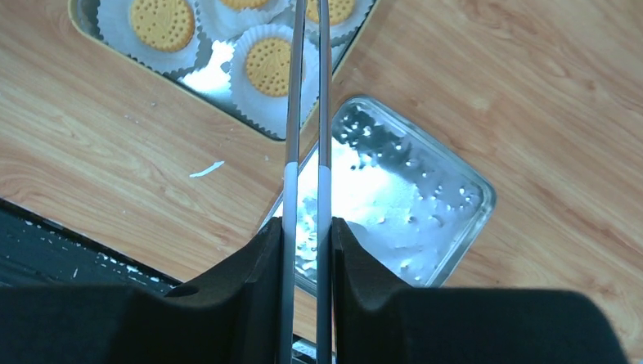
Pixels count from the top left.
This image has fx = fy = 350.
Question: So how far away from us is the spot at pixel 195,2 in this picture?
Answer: approximately 0.279 metres

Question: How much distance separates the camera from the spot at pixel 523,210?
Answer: approximately 0.364 metres

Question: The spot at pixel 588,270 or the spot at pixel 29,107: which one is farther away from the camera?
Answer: the spot at pixel 588,270

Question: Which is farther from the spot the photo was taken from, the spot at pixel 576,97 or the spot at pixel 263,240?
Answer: the spot at pixel 576,97

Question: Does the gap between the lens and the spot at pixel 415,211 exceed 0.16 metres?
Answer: yep

